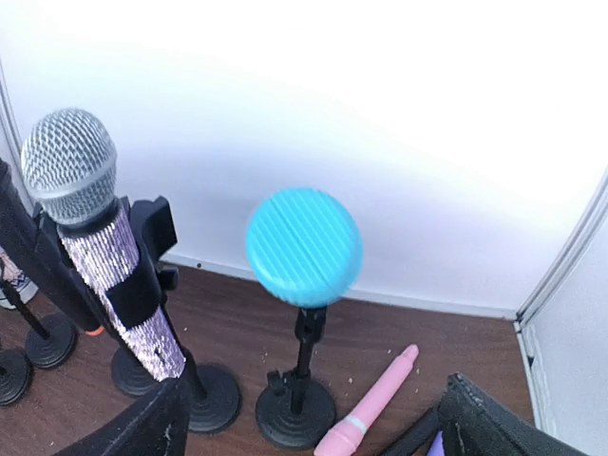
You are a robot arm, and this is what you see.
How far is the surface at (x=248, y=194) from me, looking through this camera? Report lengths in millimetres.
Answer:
Roughly 520 millimetres.
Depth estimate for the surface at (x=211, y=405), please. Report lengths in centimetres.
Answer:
Roughly 38.5 centimetres.
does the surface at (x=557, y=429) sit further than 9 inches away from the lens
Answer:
Yes.
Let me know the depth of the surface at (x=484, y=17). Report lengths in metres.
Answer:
Roughly 0.297 metres.
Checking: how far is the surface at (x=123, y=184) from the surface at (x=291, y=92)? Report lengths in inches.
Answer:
Roughly 15.1 inches.
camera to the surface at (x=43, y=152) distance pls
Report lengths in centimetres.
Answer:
Roughly 10.4 centimetres.
